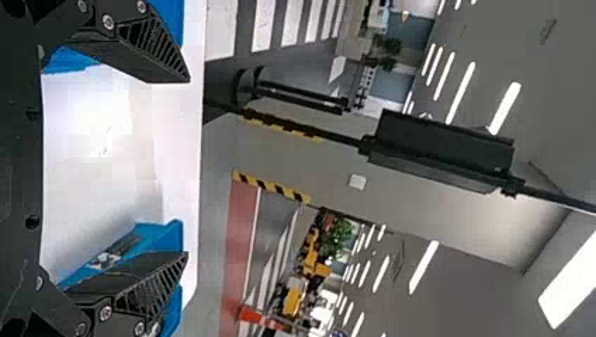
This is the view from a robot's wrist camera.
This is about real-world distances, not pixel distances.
I'm wondering how far pixel (242, 30) is from pixel (437, 96). Use a full sentence.
Measured in 3D, the distance from pixel (437, 96) to pixel (242, 30) is 6.11 m.
closer to camera: pixel (534, 162) or pixel (242, 30)? Use a full sentence.
Comparing pixel (534, 162) and pixel (242, 30), the smaller distance from the camera belongs to pixel (242, 30).
What's the range from the camera to pixel (525, 52)? Tell me briefly.
The distance from the camera to pixel (525, 52) is 3.75 m.
closer to camera: pixel (482, 166) or pixel (558, 138)? Use a full sentence.
Of pixel (482, 166) and pixel (558, 138), the one in front from the camera's view is pixel (482, 166).
What is the true 3D distance from pixel (525, 52) to pixel (534, 162)? Tell me briefly.
Between pixel (525, 52) and pixel (534, 162), the distance is 1.75 m.
What's the distance from my viewpoint to pixel (437, 96)? Tell me briefly.
The distance from the camera to pixel (437, 96) is 7.12 m.
